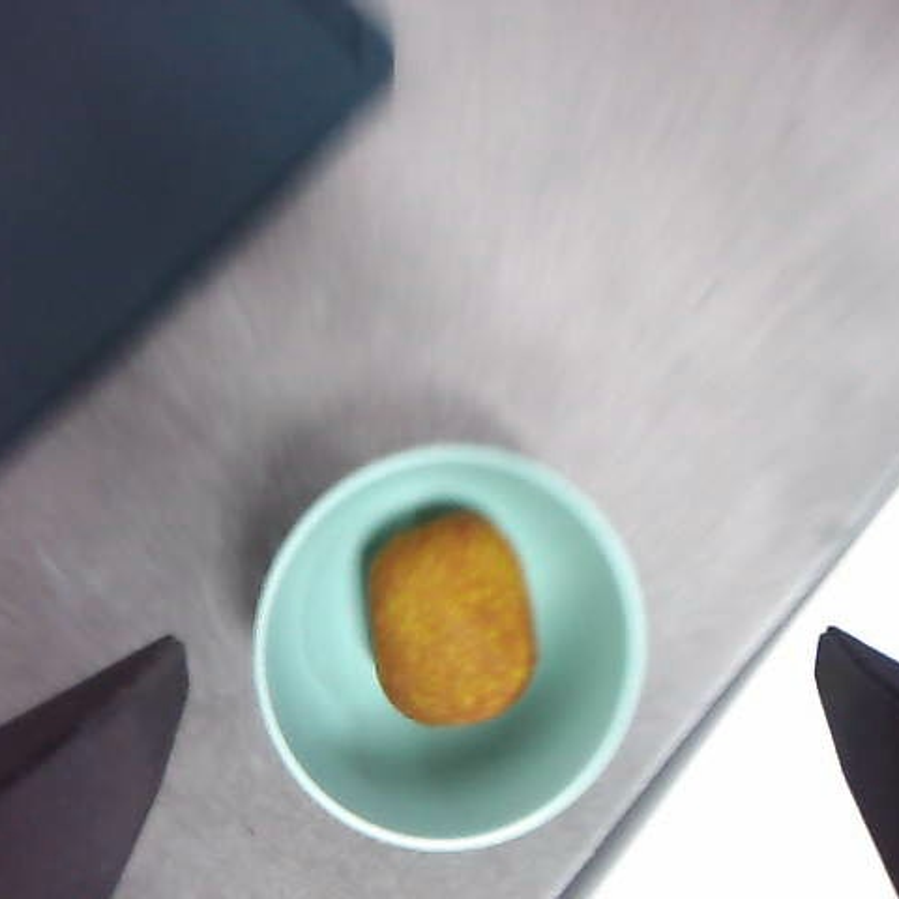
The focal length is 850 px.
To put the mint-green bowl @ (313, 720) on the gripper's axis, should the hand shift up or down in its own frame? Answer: The gripper should go down.
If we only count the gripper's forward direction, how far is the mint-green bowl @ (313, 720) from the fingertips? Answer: 5.1 in more.
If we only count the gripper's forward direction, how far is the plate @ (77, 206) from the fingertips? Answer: 9.0 in more.
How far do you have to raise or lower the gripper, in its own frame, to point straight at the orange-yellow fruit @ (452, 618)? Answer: Move 3.1 in down.
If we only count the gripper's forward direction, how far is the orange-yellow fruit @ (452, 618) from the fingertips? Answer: 5.5 in more.
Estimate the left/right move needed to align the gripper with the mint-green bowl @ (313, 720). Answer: About 2.5 in to the left.
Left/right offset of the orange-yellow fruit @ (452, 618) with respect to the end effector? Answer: About 0.7 in to the left.
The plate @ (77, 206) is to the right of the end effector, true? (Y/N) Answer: N.
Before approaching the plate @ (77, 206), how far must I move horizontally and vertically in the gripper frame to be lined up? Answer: The gripper should go 6.4 in to the left and 1.7 in up.
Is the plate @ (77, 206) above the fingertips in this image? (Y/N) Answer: Y.
